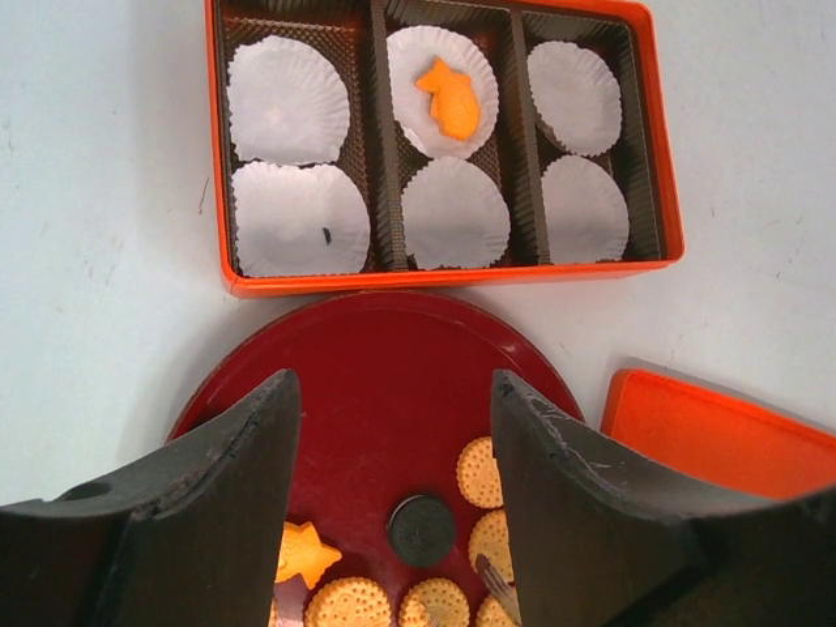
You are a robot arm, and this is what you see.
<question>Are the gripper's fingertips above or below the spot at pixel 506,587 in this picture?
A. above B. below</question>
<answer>A</answer>
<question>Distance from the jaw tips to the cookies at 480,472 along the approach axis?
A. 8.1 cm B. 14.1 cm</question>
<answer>A</answer>
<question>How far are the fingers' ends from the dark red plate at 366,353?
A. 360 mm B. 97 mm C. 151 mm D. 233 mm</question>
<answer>D</answer>
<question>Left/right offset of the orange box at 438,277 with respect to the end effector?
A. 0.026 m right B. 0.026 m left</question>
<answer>A</answer>
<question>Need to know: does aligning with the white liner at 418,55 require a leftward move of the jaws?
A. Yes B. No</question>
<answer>B</answer>
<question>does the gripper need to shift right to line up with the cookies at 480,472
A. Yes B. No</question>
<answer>A</answer>
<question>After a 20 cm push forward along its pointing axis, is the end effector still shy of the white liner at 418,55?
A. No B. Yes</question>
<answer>B</answer>
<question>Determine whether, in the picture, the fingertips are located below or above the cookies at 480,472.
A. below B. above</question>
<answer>B</answer>
